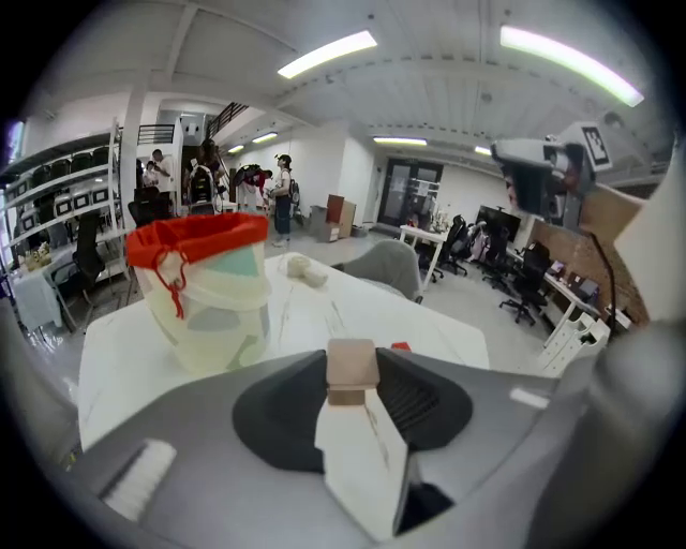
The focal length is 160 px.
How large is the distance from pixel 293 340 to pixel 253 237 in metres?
0.198

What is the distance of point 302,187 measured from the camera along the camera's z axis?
395.8 centimetres

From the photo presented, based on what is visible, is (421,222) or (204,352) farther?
(421,222)

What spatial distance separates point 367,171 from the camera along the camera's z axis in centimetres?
411.7

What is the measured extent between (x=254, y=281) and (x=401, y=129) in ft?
14.958

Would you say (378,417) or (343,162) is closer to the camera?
(378,417)

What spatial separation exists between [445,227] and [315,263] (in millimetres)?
3144

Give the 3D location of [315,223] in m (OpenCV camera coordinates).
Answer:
(-0.736, -1.118, 3.634)

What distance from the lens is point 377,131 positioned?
10.675ft

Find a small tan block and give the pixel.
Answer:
[353, 368]

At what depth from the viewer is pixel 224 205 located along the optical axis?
204.3 centimetres

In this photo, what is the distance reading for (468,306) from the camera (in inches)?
78.31

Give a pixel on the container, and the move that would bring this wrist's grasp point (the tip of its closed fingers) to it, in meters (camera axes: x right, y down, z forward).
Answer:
(202, 291), offset (-0.148, -0.035, 0.015)

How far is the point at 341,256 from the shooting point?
2886mm

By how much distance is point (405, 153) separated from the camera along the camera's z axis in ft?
13.524

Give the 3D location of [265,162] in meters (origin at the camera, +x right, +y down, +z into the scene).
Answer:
(-2.702, -3.601, 4.412)

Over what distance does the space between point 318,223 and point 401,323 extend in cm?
352.4

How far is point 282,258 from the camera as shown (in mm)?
580
